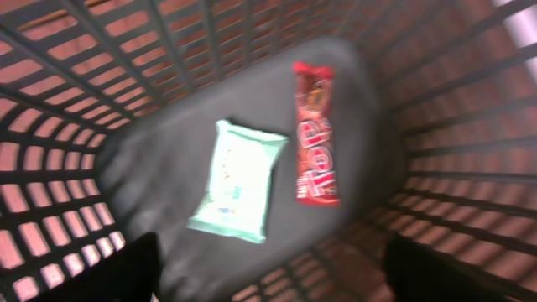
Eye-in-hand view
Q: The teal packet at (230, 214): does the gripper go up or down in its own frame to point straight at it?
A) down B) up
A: A
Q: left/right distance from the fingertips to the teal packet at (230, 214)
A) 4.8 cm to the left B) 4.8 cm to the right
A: A
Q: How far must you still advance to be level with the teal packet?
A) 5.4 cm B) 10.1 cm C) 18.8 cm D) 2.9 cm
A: C
